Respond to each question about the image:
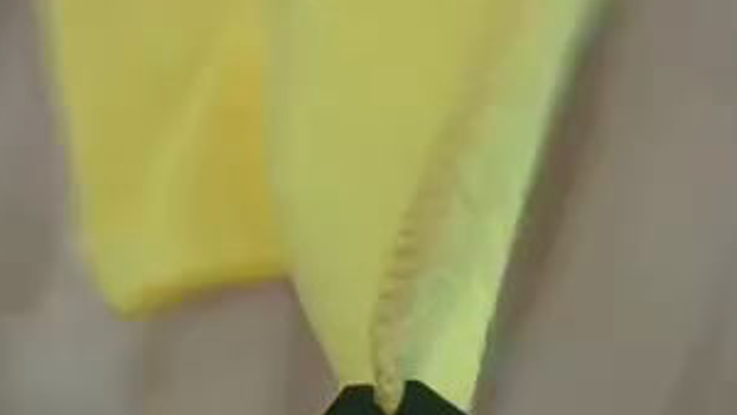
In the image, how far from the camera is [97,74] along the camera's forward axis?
0.31 metres

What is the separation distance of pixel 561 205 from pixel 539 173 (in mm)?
16

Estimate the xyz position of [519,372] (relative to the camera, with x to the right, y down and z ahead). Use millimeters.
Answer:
(60, 67, 323)

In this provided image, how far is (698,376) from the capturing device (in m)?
0.33

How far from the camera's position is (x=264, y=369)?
1.036 ft

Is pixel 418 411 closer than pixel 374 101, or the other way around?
pixel 418 411

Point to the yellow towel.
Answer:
[404, 362]

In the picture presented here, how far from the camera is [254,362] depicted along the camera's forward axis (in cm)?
31.6

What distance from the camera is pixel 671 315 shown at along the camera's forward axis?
0.33 meters

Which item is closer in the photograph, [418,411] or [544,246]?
[418,411]

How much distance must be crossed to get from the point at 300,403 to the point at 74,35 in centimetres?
17.1

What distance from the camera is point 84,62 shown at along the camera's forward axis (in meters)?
0.31

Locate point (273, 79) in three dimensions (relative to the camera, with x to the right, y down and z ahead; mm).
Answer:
(-37, -49, 312)

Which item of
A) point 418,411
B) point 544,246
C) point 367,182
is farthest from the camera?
point 544,246

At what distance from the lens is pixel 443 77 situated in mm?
309

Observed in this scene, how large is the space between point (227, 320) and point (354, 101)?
0.327ft

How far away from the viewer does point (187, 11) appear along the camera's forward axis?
0.32 metres

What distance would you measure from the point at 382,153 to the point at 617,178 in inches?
3.86
